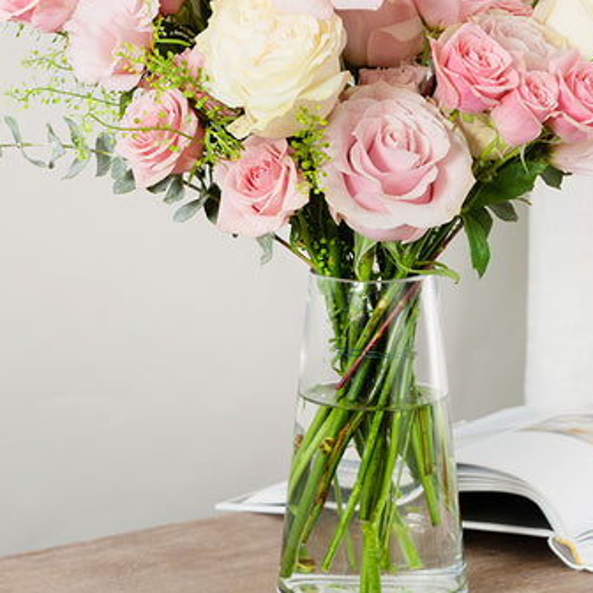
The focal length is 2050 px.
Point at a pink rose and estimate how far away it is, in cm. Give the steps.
Pixel: (394, 163)
Edges: (350, 92), (433, 226)
Apparent size = √((433 - 350)² + (226 - 92)²) = 158 px
True size ≈ 8.4 cm
Distance from the camera = focal length · true size / apparent size = 2050 · 8.4 / 158 = 109.0 cm
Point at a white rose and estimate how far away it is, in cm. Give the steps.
Pixel: (270, 60)
Edges: (214, 2), (323, 115)
Apparent size = √((323 - 214)² + (115 - 2)²) = 157 px
True size ≈ 8.1 cm
Distance from the camera = focal length · true size / apparent size = 2050 · 8.1 / 157 = 105.8 cm
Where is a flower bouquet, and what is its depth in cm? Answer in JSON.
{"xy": [350, 105], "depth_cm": 110.5}
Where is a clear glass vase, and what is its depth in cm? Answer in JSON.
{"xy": [373, 466], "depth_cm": 117.1}
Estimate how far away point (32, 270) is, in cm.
147.7
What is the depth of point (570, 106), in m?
1.091
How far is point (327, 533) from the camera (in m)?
1.176
